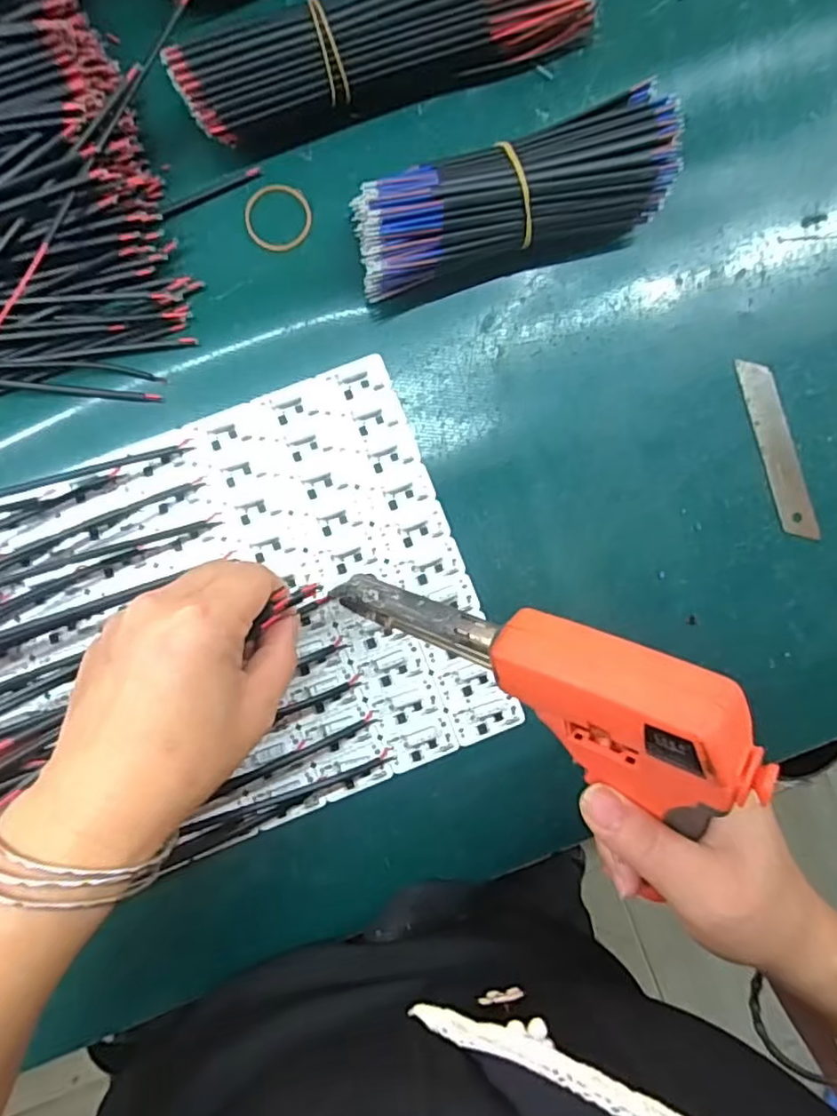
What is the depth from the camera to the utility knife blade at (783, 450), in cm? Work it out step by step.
Opposite edges: (751, 361), (803, 539)
True size across the view ≈ 9.4 cm
Size in pixels = √((803 - 751)² + (539 - 361)²) = 185 px
Focal length ≈ 640 px
Distance from the camera = focal length × true size / size in pixels = 640 × 9.4 / 185 = 32.5 cm
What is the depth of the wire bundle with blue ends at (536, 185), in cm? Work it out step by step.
Opposite edges: (360, 260), (680, 146)
True size across the view ≈ 16.0 cm
Size in pixels = √((680 - 360)² + (260 - 146)²) = 340 px
Distance from the camera = focal length × true size / size in pixels = 640 × 16.0 / 340 = 30.1 cm
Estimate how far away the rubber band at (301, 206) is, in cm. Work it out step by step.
Opposite edges: (277, 183), (277, 254)
True size across the view ≈ 3.6 cm
Size in pixels = 254 - 183 = 71 px
Distance from the camera = focal length × true size / size in pixels = 640 × 3.6 / 71 = 32.5 cm
